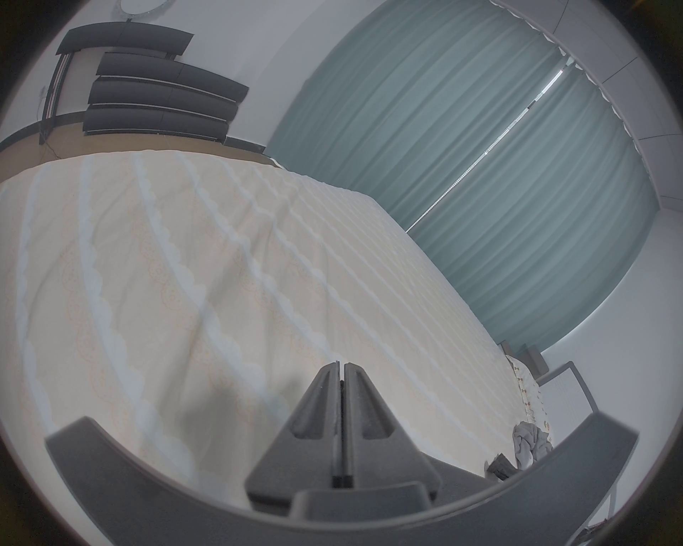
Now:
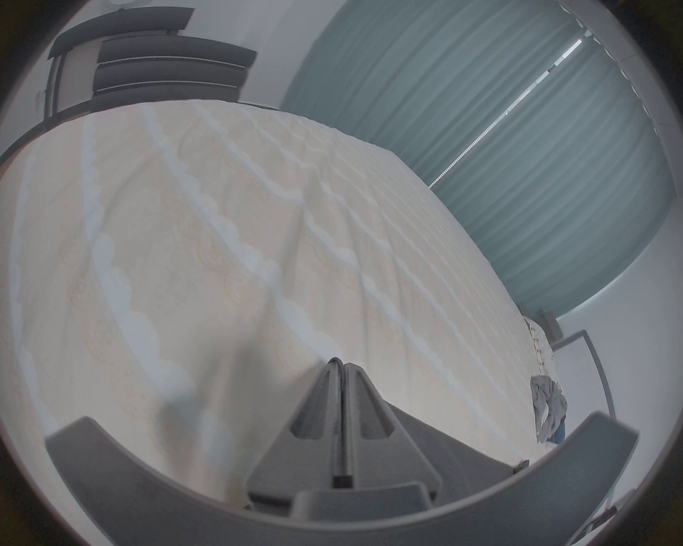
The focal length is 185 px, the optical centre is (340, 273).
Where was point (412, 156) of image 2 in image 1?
[391, 200]
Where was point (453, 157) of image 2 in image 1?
[431, 200]
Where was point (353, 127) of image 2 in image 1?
[334, 170]
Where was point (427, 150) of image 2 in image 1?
[405, 194]
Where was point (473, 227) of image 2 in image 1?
[453, 269]
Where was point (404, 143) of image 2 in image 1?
[384, 187]
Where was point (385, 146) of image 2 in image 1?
[365, 190]
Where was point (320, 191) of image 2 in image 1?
[246, 276]
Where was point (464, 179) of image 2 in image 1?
[442, 222]
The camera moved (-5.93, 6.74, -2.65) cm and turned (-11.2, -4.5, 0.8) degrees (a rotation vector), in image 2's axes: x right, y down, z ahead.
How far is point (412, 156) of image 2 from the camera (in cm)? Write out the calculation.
Match in image 1: (391, 200)
Lens distortion: too large to triangulate
Depth by eye ≈ 117.2 cm
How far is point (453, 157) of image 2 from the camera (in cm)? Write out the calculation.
Match in image 1: (431, 200)
Lens distortion: too large to triangulate
Depth by eye ≈ 103.7 cm
